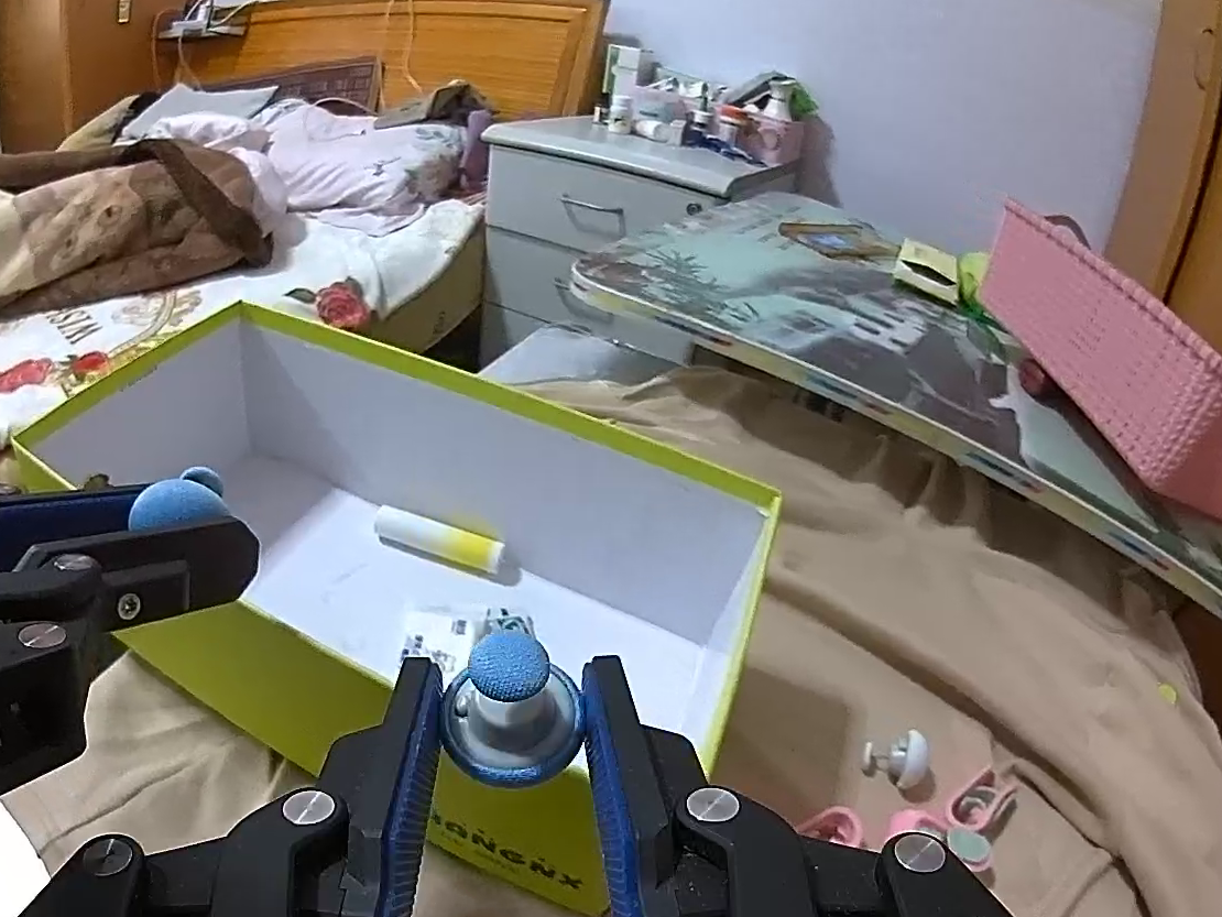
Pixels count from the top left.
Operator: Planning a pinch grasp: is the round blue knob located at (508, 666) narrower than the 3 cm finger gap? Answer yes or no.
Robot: Yes.
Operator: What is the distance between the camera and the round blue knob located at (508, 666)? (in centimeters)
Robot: 10.3 cm.
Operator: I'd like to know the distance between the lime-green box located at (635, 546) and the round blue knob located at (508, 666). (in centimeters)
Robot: 19.7 cm.
